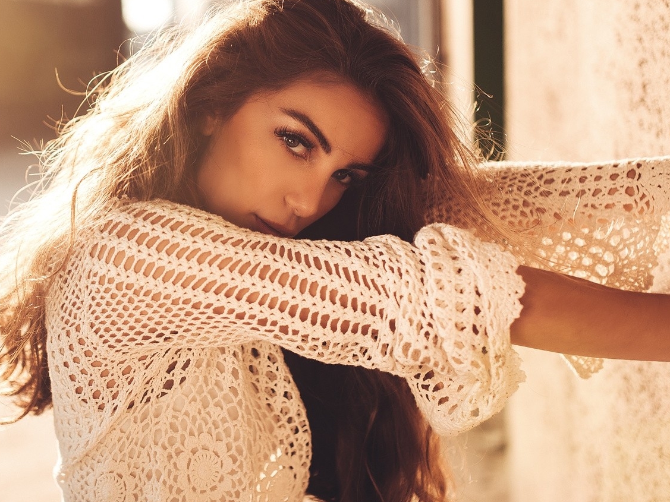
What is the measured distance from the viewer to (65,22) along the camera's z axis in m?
22.2

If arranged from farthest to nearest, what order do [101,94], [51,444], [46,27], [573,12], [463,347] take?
[46,27] > [51,444] > [573,12] > [101,94] > [463,347]

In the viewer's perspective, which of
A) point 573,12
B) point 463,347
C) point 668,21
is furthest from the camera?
point 573,12

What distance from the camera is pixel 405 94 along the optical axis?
5.24 ft

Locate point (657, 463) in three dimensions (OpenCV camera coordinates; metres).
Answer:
(0.54, 0.36, 1.61)

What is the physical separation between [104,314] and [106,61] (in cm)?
2130

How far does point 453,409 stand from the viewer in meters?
1.21

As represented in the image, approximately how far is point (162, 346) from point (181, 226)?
7.7 inches

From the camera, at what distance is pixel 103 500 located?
1.45 m

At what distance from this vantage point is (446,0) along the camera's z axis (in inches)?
202

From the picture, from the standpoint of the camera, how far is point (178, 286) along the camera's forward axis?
1.25 m

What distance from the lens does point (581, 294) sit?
1.19m

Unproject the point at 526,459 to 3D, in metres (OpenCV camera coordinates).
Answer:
(0.65, 0.71, 3.19)

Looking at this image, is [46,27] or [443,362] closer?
[443,362]

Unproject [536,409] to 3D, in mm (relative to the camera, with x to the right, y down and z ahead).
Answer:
(638, 504, 2969)

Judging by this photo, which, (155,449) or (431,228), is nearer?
(431,228)

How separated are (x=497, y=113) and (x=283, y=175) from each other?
2.69 m

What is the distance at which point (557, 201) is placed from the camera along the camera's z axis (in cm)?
150

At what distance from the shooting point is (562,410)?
2.49 metres

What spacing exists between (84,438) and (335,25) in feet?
2.70

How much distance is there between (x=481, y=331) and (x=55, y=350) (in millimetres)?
680

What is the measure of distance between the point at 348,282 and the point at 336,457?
2.30 ft

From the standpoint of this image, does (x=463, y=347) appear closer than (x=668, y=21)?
Yes
